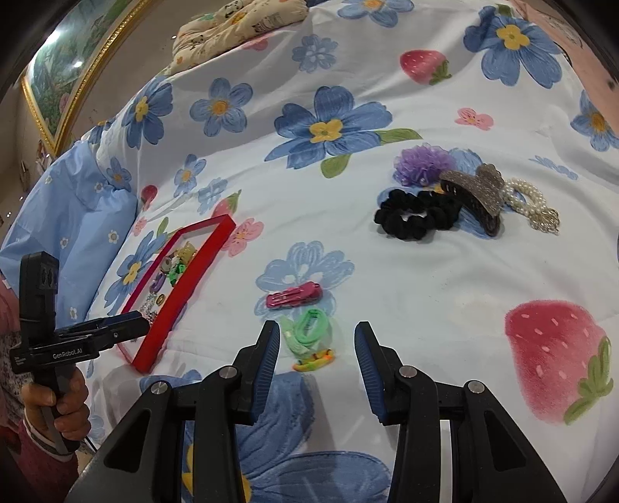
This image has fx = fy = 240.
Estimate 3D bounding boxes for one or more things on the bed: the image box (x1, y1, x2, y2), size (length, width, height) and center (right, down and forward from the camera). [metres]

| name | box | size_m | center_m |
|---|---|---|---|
| black scrunchie | [374, 189, 462, 240] | [0.086, 0.049, 0.027] | [0.107, -0.036, 0.215] |

